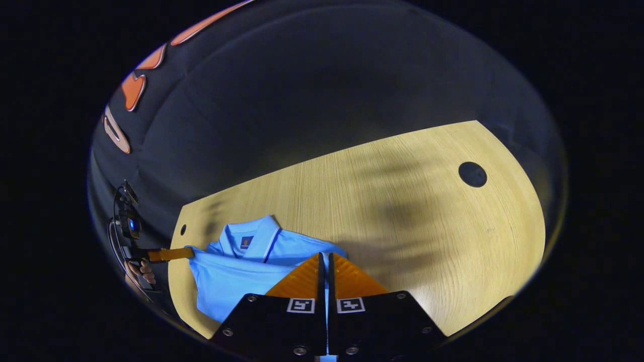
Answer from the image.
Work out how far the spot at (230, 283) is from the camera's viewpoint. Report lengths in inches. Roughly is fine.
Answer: 8 inches.
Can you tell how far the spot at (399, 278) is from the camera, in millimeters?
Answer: That's 144 millimeters.
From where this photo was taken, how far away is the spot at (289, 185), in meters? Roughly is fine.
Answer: Estimated at 0.32 meters.
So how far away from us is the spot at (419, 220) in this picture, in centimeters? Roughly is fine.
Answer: Depth: 18 centimeters.
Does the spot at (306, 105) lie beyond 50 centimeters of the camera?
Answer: Nope
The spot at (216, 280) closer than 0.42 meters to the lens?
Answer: Yep
